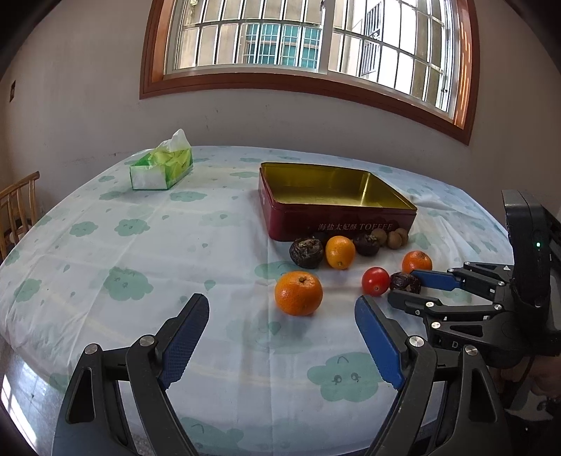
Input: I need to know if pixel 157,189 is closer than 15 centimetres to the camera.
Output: No
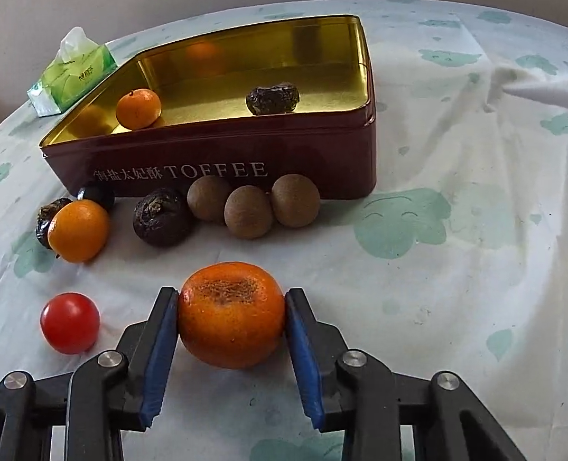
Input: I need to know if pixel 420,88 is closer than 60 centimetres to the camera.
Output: Yes
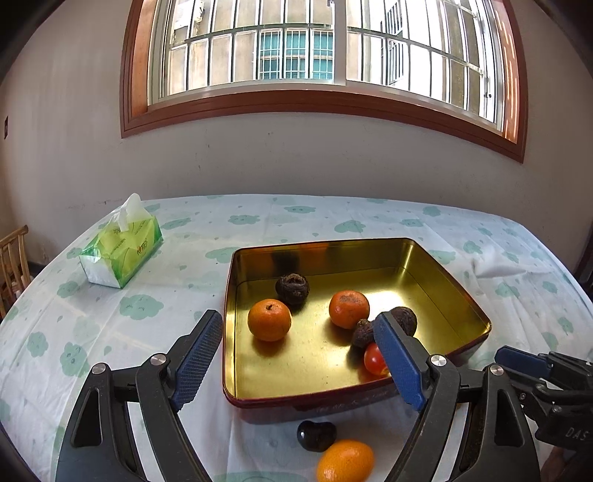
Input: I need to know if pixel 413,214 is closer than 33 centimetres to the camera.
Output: No
